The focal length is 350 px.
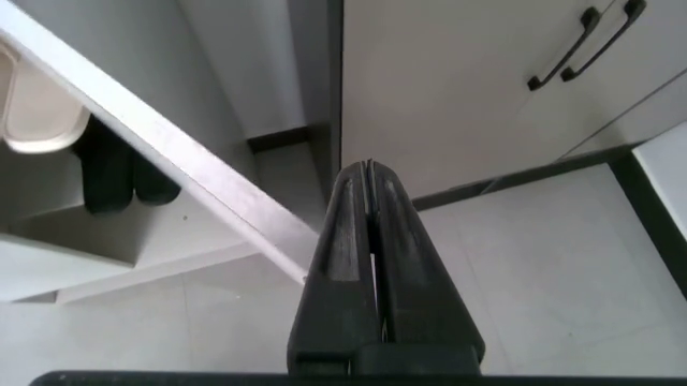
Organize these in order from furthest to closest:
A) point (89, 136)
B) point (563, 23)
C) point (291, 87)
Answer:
point (291, 87) → point (89, 136) → point (563, 23)

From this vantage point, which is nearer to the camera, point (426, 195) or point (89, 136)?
point (89, 136)

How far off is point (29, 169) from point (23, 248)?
0.525 ft

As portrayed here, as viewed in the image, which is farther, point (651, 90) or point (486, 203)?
point (486, 203)

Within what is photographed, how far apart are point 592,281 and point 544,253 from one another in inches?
5.60

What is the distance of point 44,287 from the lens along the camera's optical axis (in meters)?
0.732

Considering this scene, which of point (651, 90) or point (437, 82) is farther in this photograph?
point (651, 90)

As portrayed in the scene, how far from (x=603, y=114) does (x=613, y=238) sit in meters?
0.526

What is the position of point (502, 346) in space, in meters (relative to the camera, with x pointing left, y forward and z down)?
(-0.416, 0.903, 0.402)

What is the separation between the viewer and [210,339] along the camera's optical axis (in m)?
0.902

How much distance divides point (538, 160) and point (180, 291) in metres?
0.951

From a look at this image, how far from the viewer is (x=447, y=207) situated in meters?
1.006

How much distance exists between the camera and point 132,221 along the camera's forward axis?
818mm

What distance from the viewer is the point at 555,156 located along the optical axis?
0.818m

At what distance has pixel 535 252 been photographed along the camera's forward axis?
978 mm

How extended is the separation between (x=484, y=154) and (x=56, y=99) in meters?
0.658

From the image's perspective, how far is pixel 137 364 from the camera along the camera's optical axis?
0.869m

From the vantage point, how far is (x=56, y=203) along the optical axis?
589 mm

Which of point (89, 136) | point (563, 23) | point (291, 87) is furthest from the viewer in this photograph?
point (291, 87)

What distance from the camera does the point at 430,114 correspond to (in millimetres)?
469

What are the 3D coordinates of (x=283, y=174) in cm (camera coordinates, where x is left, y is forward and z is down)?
(16.7, 103.0, -4.9)

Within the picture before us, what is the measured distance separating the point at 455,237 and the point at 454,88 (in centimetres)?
63.7

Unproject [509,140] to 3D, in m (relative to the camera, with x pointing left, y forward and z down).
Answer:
(-0.308, 0.646, -0.092)
